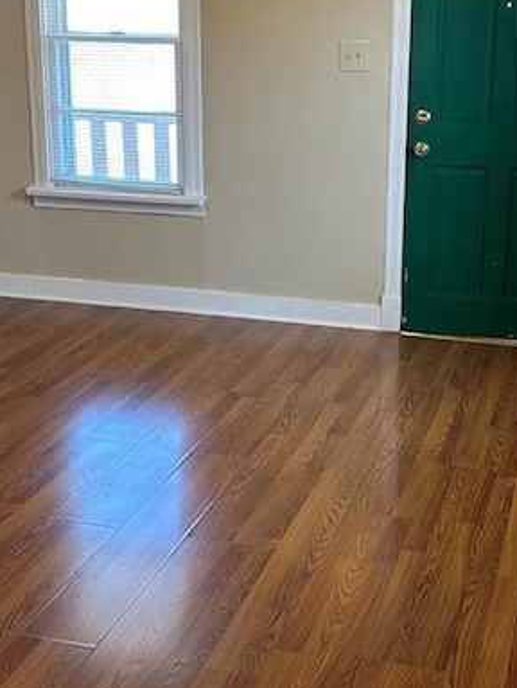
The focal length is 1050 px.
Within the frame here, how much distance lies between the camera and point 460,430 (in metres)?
3.94

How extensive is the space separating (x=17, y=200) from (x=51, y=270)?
410 millimetres

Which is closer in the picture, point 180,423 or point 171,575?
point 171,575

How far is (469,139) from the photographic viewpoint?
4.75m

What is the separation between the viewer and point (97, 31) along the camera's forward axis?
5150 mm

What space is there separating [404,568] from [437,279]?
225 cm

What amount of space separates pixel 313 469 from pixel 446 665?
1138mm

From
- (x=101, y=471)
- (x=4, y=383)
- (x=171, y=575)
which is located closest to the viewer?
(x=171, y=575)

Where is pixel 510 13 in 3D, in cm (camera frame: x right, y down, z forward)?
(111, -146, 452)

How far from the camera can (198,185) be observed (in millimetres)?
5199

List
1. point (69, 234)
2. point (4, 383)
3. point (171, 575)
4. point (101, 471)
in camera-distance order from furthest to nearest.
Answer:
point (69, 234), point (4, 383), point (101, 471), point (171, 575)

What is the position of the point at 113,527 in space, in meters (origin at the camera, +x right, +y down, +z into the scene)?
(-0.44, 0.55, 3.22)

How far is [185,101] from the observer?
200 inches

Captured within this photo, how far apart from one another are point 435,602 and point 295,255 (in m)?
2.63

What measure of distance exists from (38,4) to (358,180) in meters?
1.83

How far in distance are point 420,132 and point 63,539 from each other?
8.66 ft

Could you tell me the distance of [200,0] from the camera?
4921 mm

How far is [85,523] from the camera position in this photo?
10.6 feet

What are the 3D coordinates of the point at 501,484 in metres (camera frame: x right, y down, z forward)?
(0.81, 0.46, 3.50)

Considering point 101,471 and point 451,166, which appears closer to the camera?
point 101,471

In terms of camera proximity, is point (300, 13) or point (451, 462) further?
point (300, 13)

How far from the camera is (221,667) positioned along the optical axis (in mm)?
2557

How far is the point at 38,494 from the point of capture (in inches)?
135
